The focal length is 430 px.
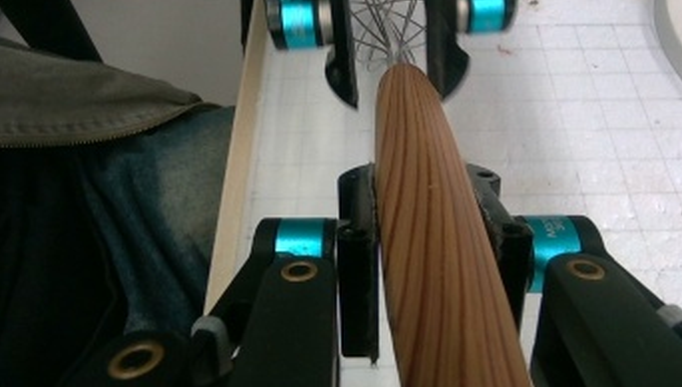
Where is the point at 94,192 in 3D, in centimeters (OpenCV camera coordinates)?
(-17.5, -0.1, 32.0)

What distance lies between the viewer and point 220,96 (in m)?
1.076

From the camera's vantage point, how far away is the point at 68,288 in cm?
26.1

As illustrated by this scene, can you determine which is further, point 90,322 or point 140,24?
point 140,24

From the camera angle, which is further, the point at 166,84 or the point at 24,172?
the point at 166,84

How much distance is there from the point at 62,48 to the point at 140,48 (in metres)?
0.821

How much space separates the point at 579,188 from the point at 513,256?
0.536ft

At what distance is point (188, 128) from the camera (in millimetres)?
356

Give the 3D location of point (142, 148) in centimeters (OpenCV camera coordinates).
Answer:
(-15.3, -3.5, 34.4)

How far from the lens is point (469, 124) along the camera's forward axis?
231mm

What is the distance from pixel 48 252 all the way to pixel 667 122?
352 mm

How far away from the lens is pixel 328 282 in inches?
2.64

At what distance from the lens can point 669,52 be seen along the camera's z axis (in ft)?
0.788

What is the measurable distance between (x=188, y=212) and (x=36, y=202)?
0.087m

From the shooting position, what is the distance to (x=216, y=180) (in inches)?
12.56

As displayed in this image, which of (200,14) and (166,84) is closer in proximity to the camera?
(166,84)

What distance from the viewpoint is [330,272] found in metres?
0.069
